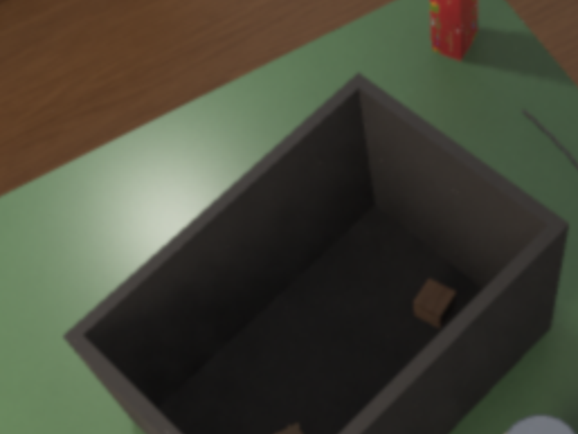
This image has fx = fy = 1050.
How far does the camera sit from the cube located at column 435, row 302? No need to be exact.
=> 43 inches
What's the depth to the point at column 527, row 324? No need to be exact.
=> 40 inches
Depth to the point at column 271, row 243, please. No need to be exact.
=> 43 inches
